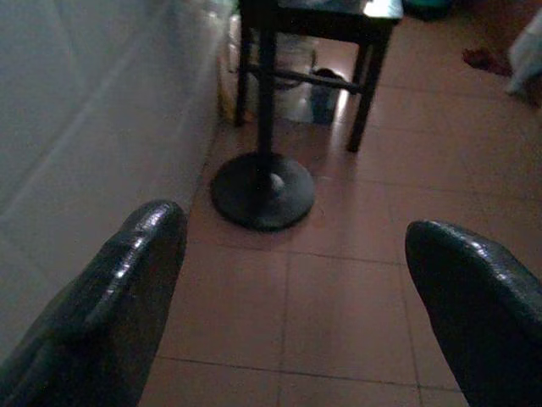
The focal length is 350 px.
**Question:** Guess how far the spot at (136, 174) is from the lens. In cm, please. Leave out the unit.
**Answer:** 54.5

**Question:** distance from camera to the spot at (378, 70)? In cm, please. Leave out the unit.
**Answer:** 89.3

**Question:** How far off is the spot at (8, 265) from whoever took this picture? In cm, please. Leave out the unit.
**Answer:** 31.1

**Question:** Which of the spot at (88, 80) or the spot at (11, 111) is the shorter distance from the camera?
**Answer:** spot at (11, 111)

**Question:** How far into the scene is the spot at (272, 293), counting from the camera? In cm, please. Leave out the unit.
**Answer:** 80.6

